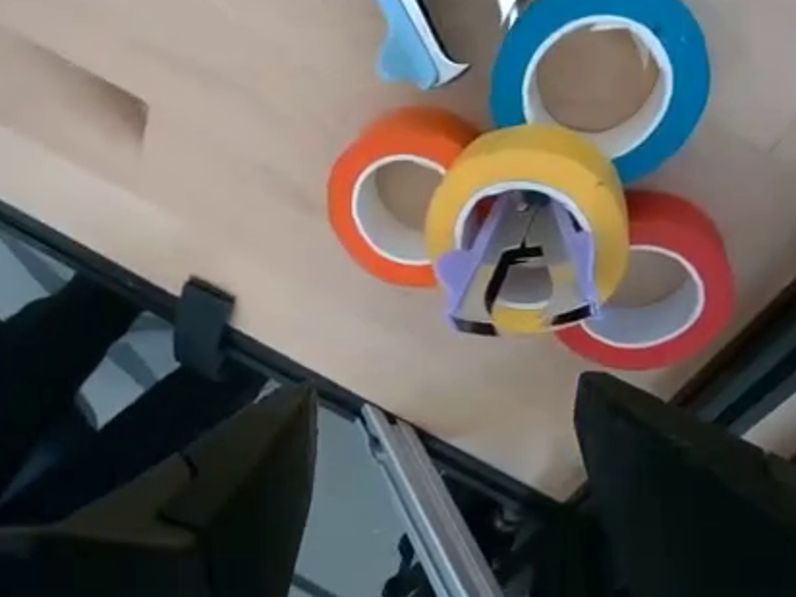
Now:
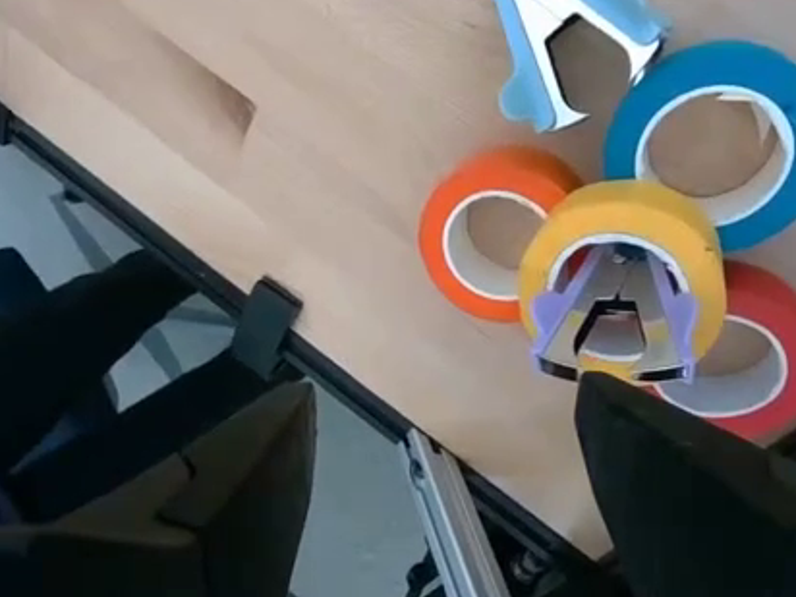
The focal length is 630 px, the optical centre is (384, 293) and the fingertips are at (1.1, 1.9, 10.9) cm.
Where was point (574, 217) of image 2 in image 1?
[469, 171]
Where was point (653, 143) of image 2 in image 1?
[538, 85]
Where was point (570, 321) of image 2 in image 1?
[481, 276]
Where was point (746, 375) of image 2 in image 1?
[670, 301]
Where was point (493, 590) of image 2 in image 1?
[467, 554]
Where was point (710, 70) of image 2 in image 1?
[579, 2]
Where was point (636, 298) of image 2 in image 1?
[542, 243]
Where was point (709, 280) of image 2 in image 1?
[607, 215]
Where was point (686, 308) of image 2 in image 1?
[586, 246]
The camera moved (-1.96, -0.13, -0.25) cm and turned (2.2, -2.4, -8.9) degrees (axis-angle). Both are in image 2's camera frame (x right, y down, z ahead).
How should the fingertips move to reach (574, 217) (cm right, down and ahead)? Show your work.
Same point in image 1: (469, 171)
Lens distortion: small
Corrected for the turn = (469, 171) rotated by (-2.2, 2.4, 8.9) degrees = (511, 212)
Disparity in x = 511 − 574 = -63 px
Pixels from centre = 511 − 384 = 127 px
Depth = (focal length × move right − pixels from centre × move ahead) ÷ disparity = (630 × (-1.96) − 127 × (-0.25)) ÷ (-63) = (-1234.8 − (-31.75)) ÷ (-63) = -1203.05 ÷ (-63) = 19.1 cm
Right of the camera = (x − centre x) × depth ÷ focal length = (574 − 384) × 19.1 ÷ 630 = 5.8 cm
Down from the camera = (y − centre y) × depth ÷ focal length = (217 − 293) × 19.1 ÷ 630 = -2.3 cm
Offset = (right, down, depth) − fingertips = (5.8, -2.3, 19.1) − (1.1, 1.9, 10.9) = (4.7, -4.2, 8.2) cm
Between the fingers? no
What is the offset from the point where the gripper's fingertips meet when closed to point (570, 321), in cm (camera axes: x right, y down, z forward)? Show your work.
Same point in image 1: (481, 276)
Lens distortion: small
Corrected for the turn = (481, 276) rotated by (-2.2, 2.4, 8.9) degrees = (508, 317)
Disparity in x = 508 − 570 = -62 px
Pixels from centre = 508 − 384 = 124 px
Depth = (focal length × move right − pixels from centre × move ahead) ÷ disparity = (630 × (-1.96) − 124 × (-0.25)) ÷ (-62) = (-1234.8 − (-31)) ÷ (-62) = -1203.8 ÷ (-62) = 19.4 cm
Right of the camera = (x − centre x) × depth ÷ focal length = (570 − 384) × 19.4 ÷ 630 = 5.7 cm
Down from the camera = (y − centre y) × depth ÷ focal length = (321 − 293) × 19.4 ÷ 630 = 0.9 cm
Offset = (right, down, depth) − fingertips = (5.7, 0.9, 19.4) − (1.1, 1.9, 10.9) = (4.6, -1.0, 8.5) cm
Between the fingers? no
